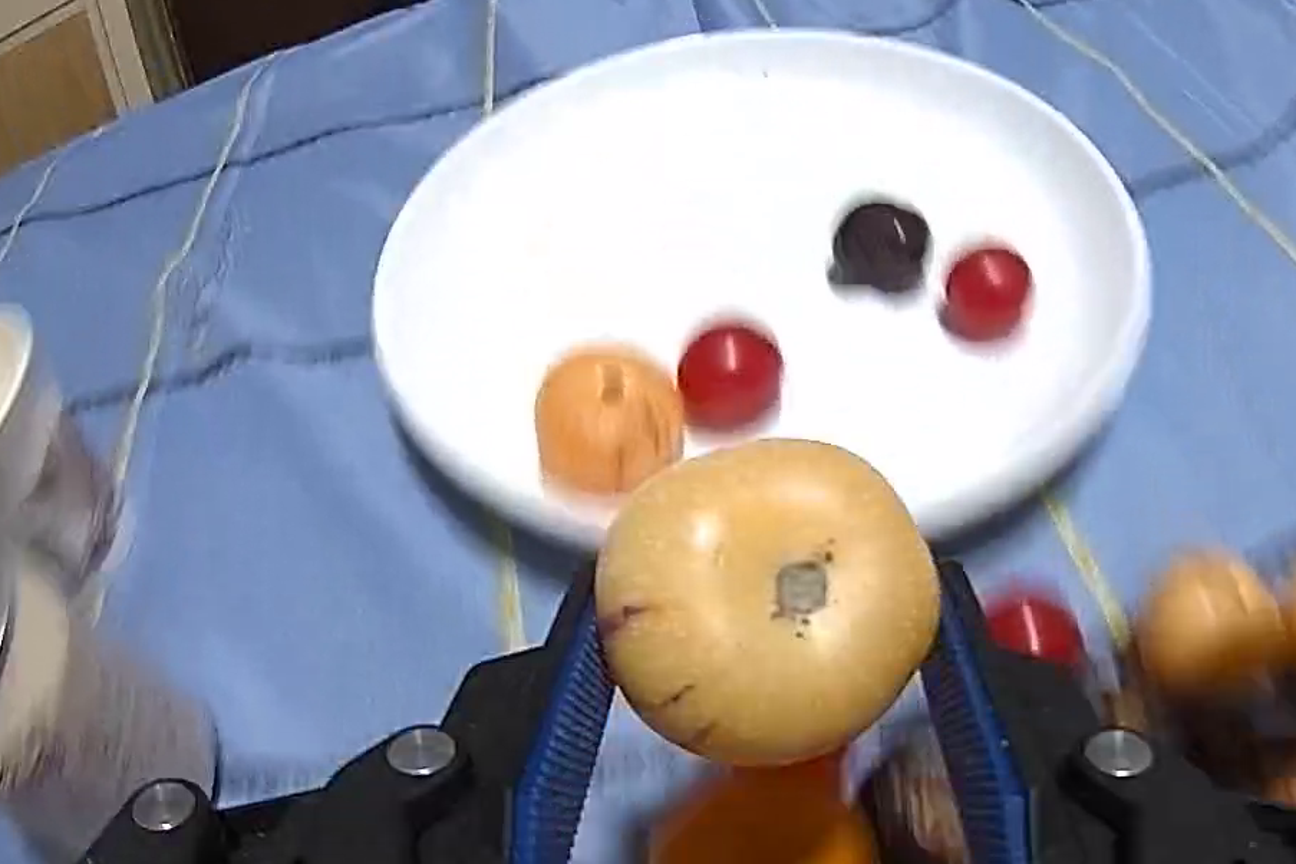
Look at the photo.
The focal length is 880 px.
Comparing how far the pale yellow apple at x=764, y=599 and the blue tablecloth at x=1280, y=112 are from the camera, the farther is the blue tablecloth.
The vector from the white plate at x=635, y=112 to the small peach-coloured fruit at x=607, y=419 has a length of 178 millimeters.
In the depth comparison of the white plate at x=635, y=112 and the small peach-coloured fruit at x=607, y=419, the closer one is the small peach-coloured fruit.
